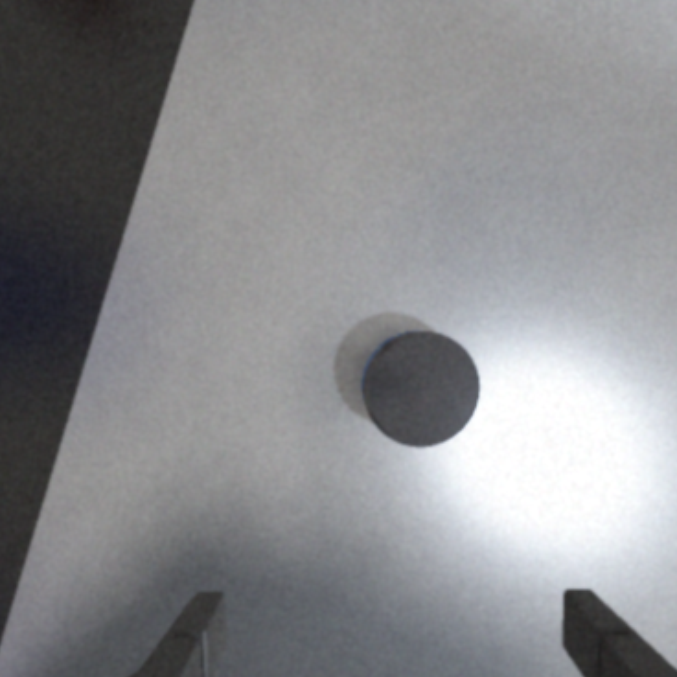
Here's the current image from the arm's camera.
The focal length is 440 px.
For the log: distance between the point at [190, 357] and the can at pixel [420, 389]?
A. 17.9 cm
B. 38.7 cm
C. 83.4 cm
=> A. 17.9 cm
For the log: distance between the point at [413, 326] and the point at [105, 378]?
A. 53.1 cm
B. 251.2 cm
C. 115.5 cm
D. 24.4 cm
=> D. 24.4 cm
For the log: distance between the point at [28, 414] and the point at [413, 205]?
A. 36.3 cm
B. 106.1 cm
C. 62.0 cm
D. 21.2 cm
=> B. 106.1 cm
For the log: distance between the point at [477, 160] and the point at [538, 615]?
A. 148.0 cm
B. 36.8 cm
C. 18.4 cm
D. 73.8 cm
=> B. 36.8 cm
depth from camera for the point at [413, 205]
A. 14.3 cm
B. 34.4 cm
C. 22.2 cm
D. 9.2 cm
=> B. 34.4 cm
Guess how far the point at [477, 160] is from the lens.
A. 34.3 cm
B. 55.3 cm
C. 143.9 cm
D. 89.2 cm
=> A. 34.3 cm
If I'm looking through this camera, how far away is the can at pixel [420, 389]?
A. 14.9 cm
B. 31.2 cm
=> B. 31.2 cm
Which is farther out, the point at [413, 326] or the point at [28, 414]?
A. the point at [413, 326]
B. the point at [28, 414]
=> B. the point at [28, 414]
